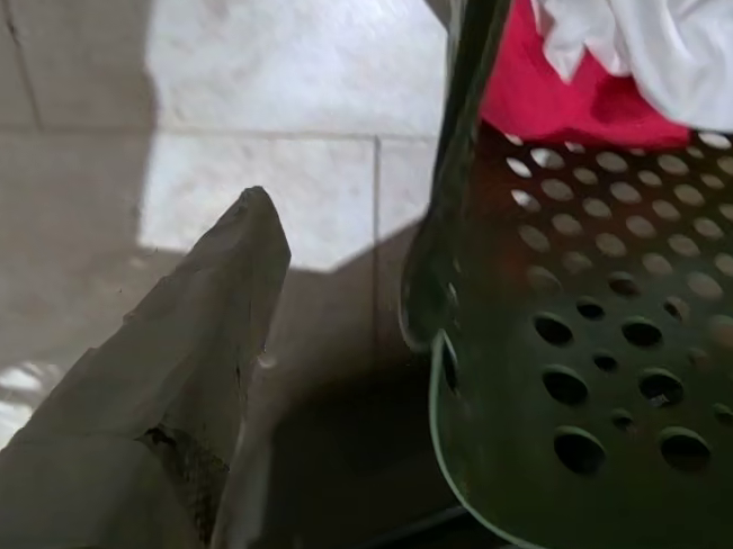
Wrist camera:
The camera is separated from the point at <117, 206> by 55 centimetres.
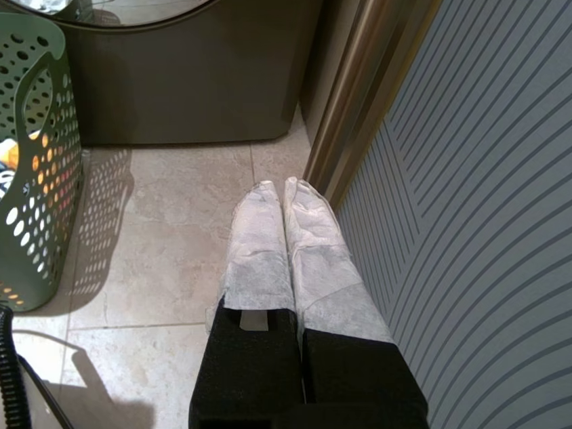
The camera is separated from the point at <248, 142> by 97 centimetres.
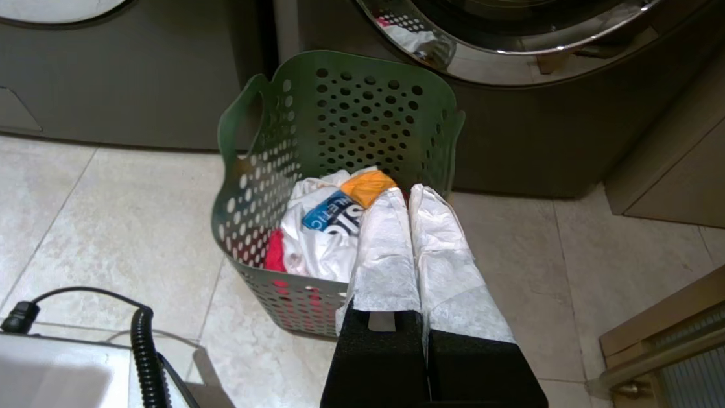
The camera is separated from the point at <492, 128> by 76 centimetres.
